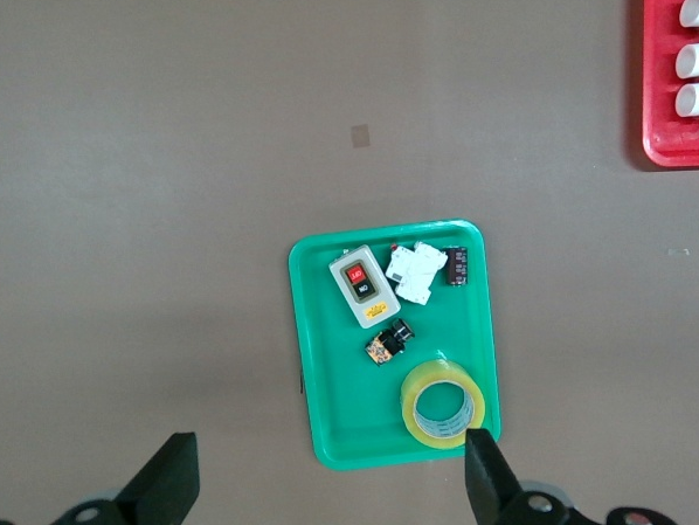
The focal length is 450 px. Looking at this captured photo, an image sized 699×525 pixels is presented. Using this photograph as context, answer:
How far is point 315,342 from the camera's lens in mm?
630

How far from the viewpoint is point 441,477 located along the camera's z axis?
65.9 cm

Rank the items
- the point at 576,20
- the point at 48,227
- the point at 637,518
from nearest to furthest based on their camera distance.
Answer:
the point at 637,518 → the point at 576,20 → the point at 48,227

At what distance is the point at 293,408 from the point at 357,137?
395mm

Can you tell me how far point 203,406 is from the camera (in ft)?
2.164

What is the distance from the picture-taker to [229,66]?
0.616 meters

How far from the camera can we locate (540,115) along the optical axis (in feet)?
2.000

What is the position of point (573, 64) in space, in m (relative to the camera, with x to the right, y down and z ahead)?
(0.303, -0.267, 0.603)

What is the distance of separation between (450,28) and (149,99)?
0.419m

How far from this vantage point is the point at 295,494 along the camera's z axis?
66.8 cm

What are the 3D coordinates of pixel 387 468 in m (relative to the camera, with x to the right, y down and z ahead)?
(0.056, 0.303, 0.660)

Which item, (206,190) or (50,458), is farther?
(50,458)

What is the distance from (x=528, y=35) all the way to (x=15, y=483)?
38.37 inches

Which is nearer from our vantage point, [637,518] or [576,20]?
[637,518]

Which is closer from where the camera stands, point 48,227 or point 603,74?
point 603,74

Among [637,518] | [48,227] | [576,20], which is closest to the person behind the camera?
[637,518]

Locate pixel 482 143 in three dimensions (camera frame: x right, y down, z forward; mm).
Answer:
(182, -163, 615)

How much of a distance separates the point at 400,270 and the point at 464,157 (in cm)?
18.0

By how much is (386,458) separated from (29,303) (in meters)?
0.553

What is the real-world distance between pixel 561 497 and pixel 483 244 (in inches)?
15.80

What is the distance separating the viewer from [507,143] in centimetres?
61.4

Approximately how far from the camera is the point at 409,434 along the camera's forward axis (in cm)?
64.8

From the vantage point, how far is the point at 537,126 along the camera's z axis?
2.005ft
